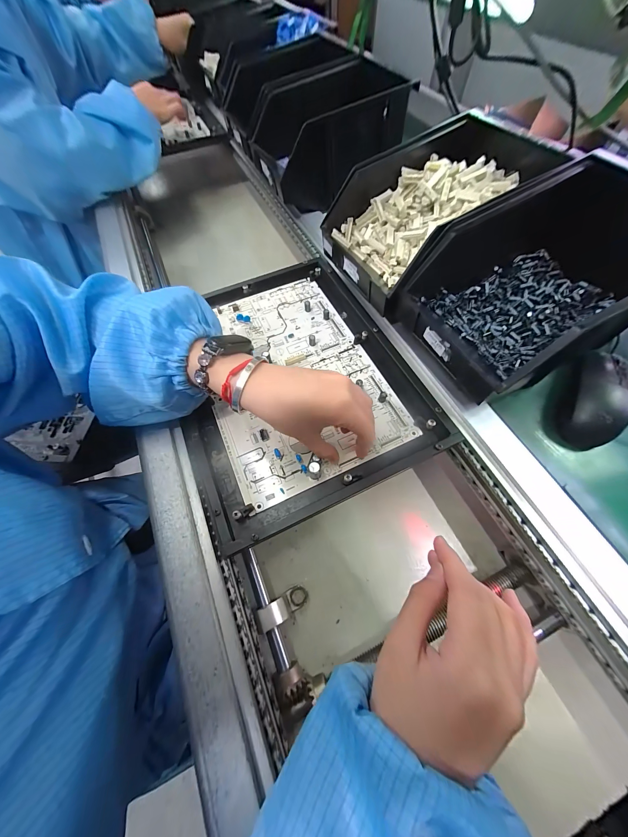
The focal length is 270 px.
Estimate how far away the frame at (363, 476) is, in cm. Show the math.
Edge pixels: (212, 538), (450, 419)
Real span ≈ 32.2 cm
Span in pixels = √((450 - 212)² + (538 - 419)²) = 266 px
Depth = focal length × real span / span in pixels = 270 × 32.2 / 266 = 32.7 cm
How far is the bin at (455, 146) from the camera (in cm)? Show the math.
Edge pixels: (339, 271), (511, 125)
Real span ≈ 28.4 cm
Span in pixels = √((511 - 339)² + (271 - 125)²) = 226 px
Depth = focal length × real span / span in pixels = 270 × 28.4 / 226 = 33.9 cm
